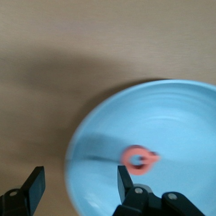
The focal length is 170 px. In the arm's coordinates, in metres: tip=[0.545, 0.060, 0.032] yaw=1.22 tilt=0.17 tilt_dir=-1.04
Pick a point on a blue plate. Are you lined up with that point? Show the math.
Blue plate: at (191, 112)
Spot straight below the gripper: (84, 159)
Offset right in the image ~ 0.106 m
Offset up in the image ~ 0.053 m
Image right, in the arm's axes = (cos(yaw), sin(yaw)) = (cos(1.22), sin(1.22)) = (0.344, 0.939)
Image up, in the arm's axes = (-sin(yaw), cos(yaw)) = (-0.939, 0.344)
Move = offset right * image right + offset up * image up = 0.106 * (0.344, 0.939) + 0.053 * (-0.939, 0.344) = (-0.013, 0.118) m
New position = tip + move = (0.545, 0.060) + (-0.013, 0.118) = (0.532, 0.178) m
Length of the move = sqrt((-0.013)**2 + 0.118**2) = 0.119 m
Lined up (within 0.02 m)? 0.119 >= 0.02, so no
